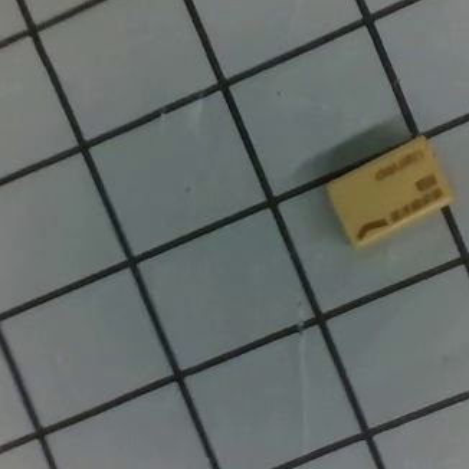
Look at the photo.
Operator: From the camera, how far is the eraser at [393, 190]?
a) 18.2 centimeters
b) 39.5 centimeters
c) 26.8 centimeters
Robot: c
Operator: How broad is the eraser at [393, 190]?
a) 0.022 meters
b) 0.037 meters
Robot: a
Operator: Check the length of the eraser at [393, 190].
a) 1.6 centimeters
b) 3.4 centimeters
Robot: b
